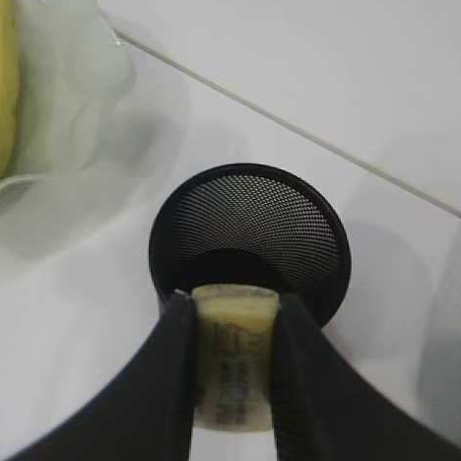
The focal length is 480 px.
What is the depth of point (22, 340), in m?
0.27
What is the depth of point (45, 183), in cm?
32.4
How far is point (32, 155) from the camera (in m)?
0.33
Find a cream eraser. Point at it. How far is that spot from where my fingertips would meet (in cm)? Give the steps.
Where the fingertips would meet: at (231, 307), depth ≈ 12.1 cm
Cream eraser: at (234, 358), depth ≈ 10.7 cm
Forward = object depth − fingertip depth = 10.7 − 12.1 = -1.4 cm
Right of the fingertips ≈ 0.1 cm
Down from the fingertips ≈ 0.8 cm
Straight-line distance = √(forward² + right² + down²) = √((-1.4)² + 0.1² + 0.8²) = 1.6 cm
